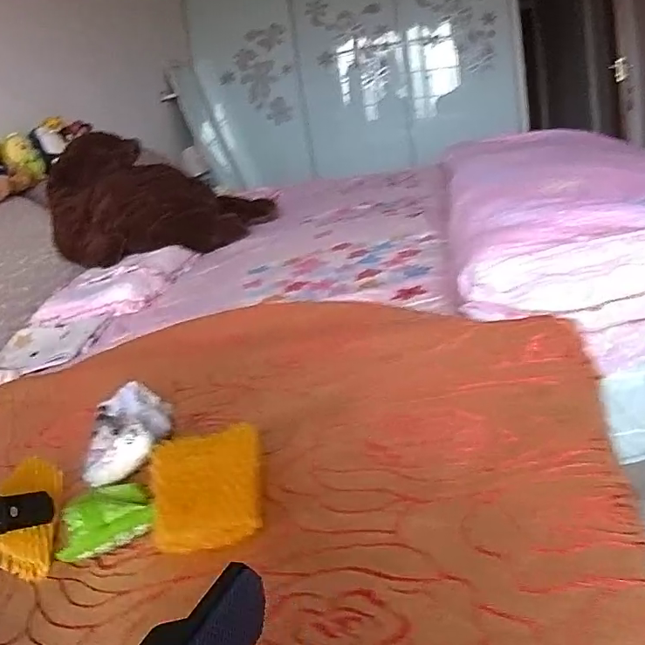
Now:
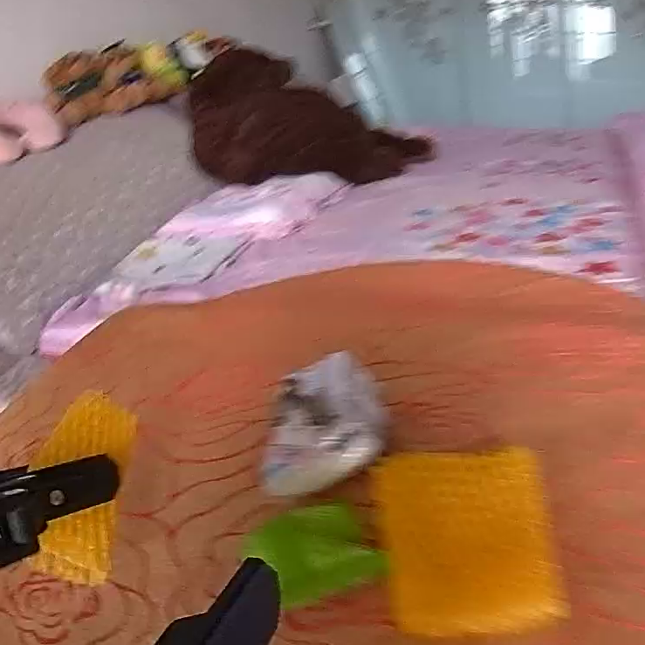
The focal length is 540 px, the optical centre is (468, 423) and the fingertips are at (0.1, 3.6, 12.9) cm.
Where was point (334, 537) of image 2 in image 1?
[124, 501]
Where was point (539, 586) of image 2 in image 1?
[245, 510]
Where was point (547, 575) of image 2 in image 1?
[250, 502]
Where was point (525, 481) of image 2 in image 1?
[244, 444]
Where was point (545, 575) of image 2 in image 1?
[249, 502]
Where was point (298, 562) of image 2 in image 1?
[98, 519]
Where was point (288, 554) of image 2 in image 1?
[91, 514]
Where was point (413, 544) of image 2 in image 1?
[167, 494]
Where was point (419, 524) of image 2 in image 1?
[173, 483]
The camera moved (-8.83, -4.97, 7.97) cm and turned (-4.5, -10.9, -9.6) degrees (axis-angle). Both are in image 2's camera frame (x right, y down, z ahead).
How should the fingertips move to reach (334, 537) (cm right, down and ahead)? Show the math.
In image 1: (124, 501)
Lens distortion: noticeable, but triangulation still works here
Without the rotation = (124, 501) rotated by (4.5, 10.9, 9.6) degrees = (251, 408)
Disparity in y = 408 - 537 = -129 px
Pixels from centre = 408 - 423 = -15 px
Depth = (focal length * move down - pixels from centre * move ahead) / disparity = (540 * (-4.97) - (-15) * 7.97) / (-129) = (-2683.8 - (-119.55)) / (-129) = -2564.25 / (-129) = 19.9 cm
Right of the camera ≈ -5.1 cm
Down from the camera ≈ 4.3 cm
Offset = (right, down, depth) - fingertips = (-5.1, 4.3, 19.9) - (0.1, 3.6, 12.9) = (-5.2, 0.7, 7.0) cm
Between the fingers? no
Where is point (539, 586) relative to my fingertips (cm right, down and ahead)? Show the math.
In image 1: (245, 510)
Lens distortion: too large to triangulate
Depth by eye ≈ 17.7 cm
Right of the camera ≈ 2.4 cm
Down from the camera ≈ 5.6 cm
Offset = (right, down, depth) - fingertips = (2.4, 5.6, 17.7) - (0.1, 3.6, 12.9) = (2.3, 2.0, 4.8) cm
Between the fingers? no
